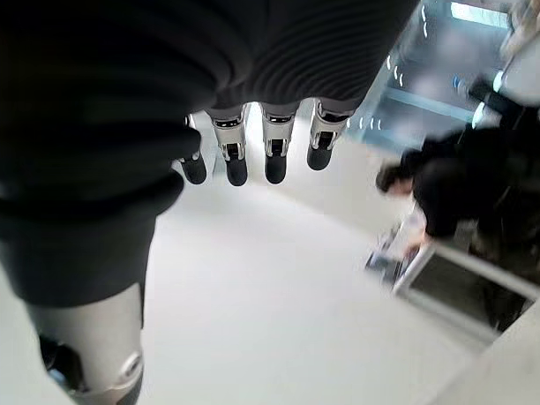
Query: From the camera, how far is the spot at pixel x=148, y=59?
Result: roughly 4.7 cm
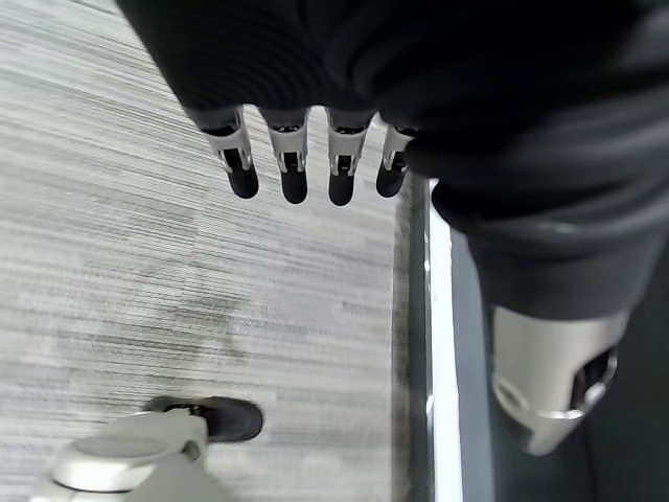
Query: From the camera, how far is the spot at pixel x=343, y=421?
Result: roughly 62.5 cm
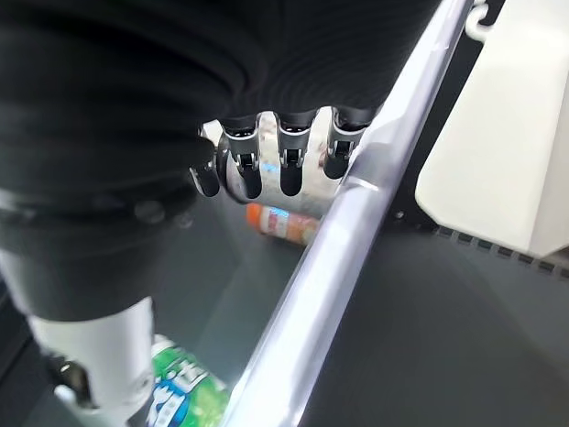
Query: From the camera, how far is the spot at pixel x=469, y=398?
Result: roughly 33.6 cm
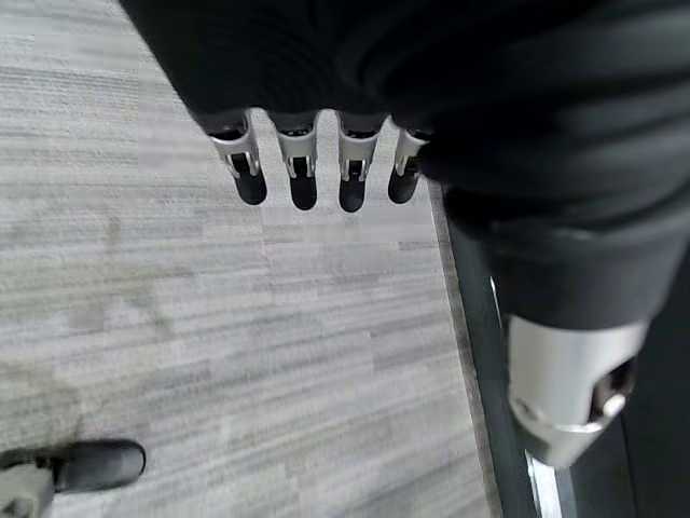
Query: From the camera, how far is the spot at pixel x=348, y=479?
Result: roughly 66.2 cm
